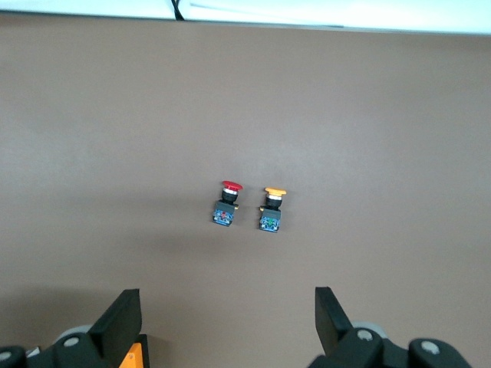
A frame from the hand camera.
* **Image up/down needed from the tool axis for the red cap at (231, 185):** Up.
* **fingertip approach distance the red cap at (231, 185):** 36.8 centimetres.
